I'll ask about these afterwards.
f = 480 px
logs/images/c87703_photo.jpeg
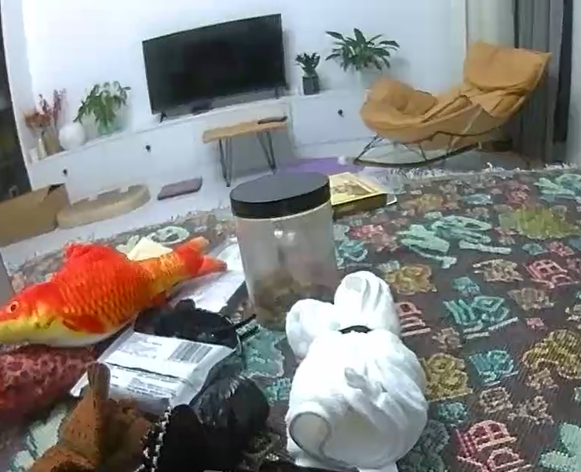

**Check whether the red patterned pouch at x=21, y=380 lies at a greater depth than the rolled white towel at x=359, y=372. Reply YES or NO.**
YES.

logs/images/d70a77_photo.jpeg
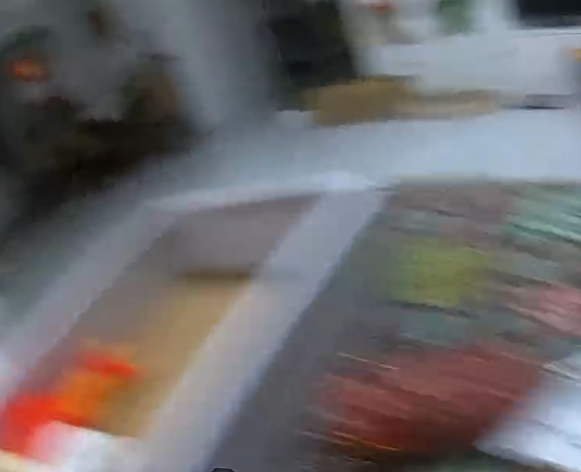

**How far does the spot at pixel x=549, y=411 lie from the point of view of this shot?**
0.250m.

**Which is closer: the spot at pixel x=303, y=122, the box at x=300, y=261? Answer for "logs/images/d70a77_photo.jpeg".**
The box at x=300, y=261.

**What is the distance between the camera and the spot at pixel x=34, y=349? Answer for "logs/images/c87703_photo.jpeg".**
0.402m.

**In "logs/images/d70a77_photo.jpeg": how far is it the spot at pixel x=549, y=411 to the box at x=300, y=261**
0.211m.

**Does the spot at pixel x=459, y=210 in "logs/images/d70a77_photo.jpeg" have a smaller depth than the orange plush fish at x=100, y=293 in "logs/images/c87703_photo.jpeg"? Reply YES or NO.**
NO.

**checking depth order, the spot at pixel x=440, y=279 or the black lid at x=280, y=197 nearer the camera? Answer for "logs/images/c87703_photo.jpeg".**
The black lid at x=280, y=197.

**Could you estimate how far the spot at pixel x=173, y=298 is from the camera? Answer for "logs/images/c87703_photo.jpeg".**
0.499m.

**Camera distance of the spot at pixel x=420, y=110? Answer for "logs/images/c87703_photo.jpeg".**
2.442m.

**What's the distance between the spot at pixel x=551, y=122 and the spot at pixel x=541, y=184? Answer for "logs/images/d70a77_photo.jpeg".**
1.922m.

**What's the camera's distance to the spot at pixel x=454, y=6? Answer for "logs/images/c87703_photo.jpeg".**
2.728m.

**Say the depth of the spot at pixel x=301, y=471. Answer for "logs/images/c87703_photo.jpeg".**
0.245m.

